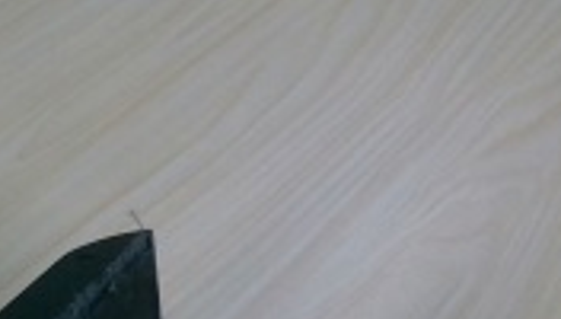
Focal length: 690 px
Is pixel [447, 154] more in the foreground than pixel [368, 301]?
No

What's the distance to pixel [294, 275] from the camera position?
About 276 millimetres

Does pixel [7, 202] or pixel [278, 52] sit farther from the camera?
Pixel [278, 52]

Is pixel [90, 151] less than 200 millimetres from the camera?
No

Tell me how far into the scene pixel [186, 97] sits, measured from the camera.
About 344 millimetres

